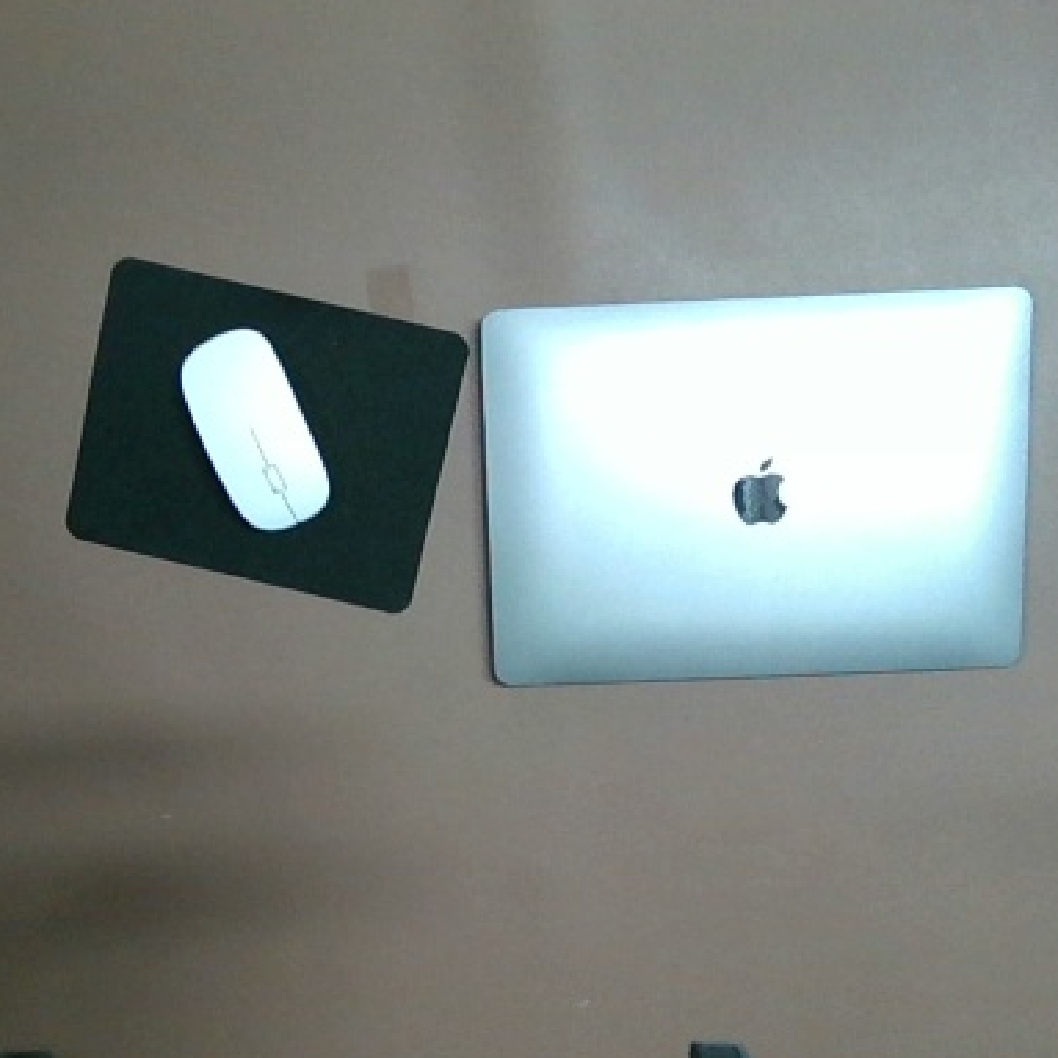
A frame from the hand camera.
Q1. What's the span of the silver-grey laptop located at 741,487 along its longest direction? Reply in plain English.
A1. Based on the photo, the length of the silver-grey laptop located at 741,487 is estimated at 30.1 cm.

